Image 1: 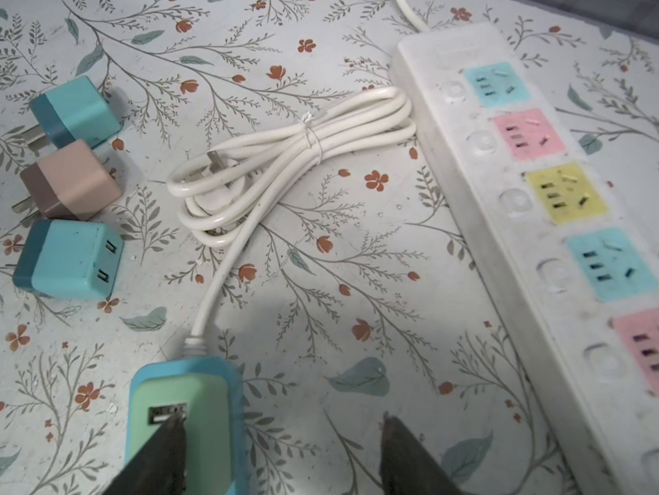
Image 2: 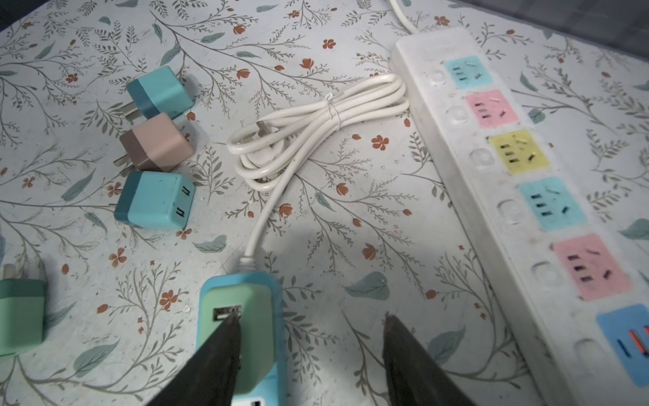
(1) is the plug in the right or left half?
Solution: left
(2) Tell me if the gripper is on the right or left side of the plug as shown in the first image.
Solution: right
